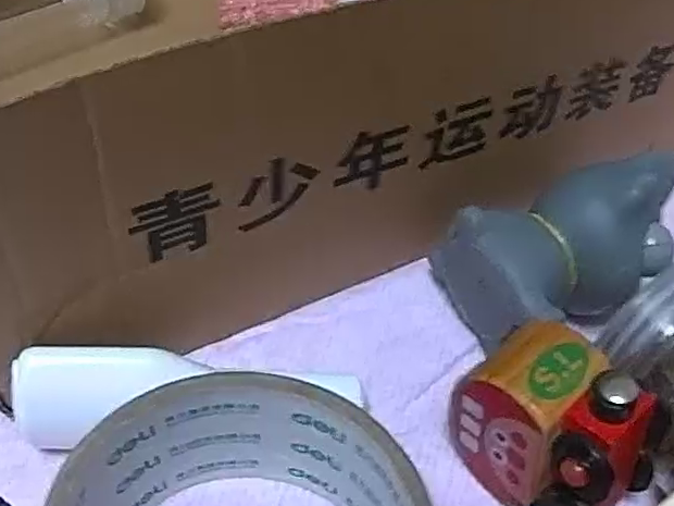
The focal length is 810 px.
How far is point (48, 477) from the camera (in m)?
0.217
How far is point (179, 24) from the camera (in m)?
0.342
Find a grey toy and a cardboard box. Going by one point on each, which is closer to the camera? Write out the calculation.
Grey toy: pixel (588, 238), depth ~ 21.5 cm
Cardboard box: pixel (171, 184), depth ~ 18.7 cm
Compare the depths: 18.7 < 21.5
Closer to the camera: cardboard box
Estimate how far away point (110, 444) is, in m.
0.177
